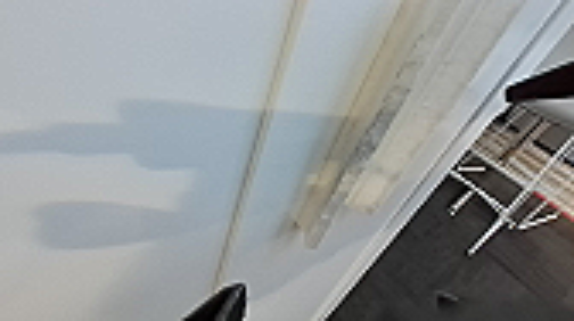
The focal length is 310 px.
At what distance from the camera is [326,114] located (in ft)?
0.652

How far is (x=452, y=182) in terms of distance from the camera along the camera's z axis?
2.166 metres

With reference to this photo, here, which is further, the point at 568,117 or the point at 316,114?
the point at 568,117

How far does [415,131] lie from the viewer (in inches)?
9.81

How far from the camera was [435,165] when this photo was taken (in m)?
0.499

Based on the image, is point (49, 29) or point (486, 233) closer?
point (49, 29)

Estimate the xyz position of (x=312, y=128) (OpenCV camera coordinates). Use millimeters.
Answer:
(19, -27, 201)

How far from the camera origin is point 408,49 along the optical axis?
16.1 cm

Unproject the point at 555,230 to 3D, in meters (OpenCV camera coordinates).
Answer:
(1.821, 0.412, 2.032)

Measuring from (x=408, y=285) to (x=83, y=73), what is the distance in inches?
60.60

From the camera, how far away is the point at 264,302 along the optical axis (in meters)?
0.434

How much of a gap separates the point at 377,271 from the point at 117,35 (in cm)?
148.5

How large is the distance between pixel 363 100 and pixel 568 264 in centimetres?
236.2

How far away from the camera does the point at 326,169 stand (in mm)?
233

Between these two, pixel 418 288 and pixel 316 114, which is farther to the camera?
pixel 418 288

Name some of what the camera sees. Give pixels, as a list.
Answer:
- door (155,104)

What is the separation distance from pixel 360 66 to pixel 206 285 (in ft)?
0.728

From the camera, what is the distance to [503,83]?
1.368ft
